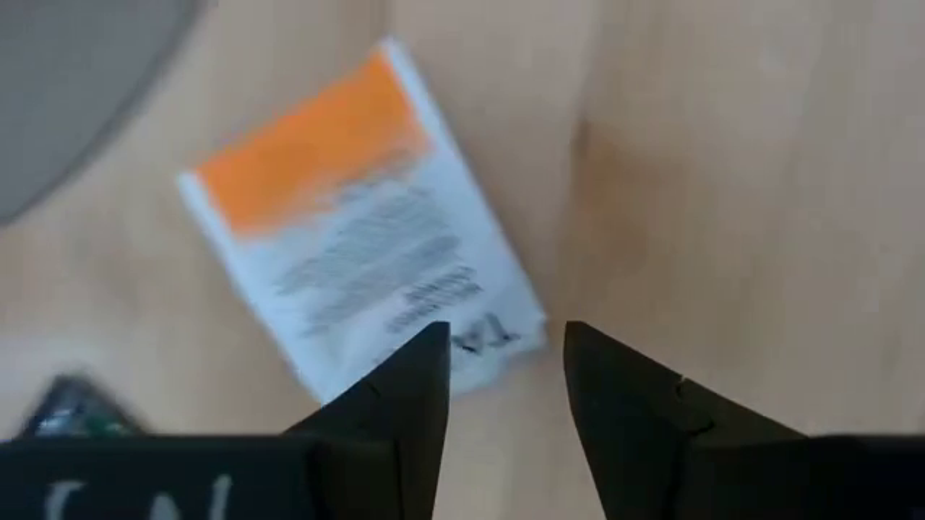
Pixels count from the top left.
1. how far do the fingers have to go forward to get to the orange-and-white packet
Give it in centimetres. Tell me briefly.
About 1.5 centimetres, forward only.
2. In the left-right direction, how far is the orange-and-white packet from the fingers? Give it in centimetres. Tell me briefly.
Probably 4.1 centimetres left.
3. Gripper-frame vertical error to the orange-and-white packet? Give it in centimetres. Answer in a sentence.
The orange-and-white packet is 3.0 centimetres up.
